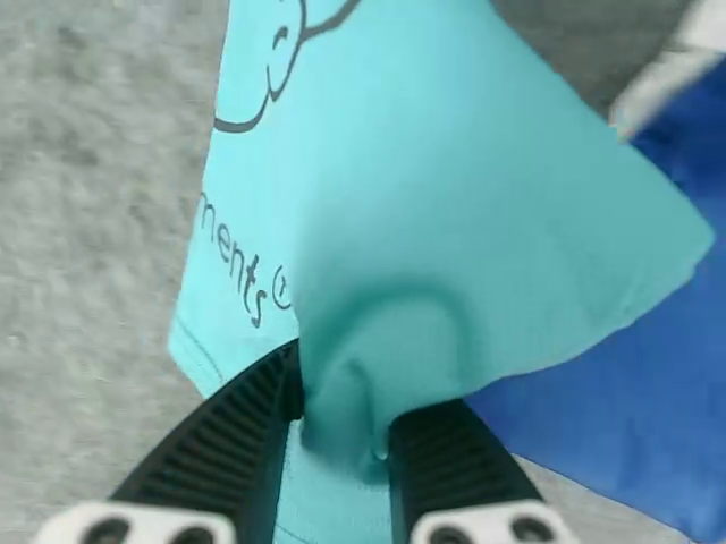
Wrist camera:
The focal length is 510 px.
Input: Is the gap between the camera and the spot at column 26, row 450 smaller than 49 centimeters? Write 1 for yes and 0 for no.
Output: 1
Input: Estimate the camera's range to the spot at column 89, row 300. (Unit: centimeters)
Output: 22.6 centimeters
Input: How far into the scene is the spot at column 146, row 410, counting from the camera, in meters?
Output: 0.247 meters
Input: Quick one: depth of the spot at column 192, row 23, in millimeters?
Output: 183 millimeters
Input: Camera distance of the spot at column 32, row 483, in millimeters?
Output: 265 millimeters
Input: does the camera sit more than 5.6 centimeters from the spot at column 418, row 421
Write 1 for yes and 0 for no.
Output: 1
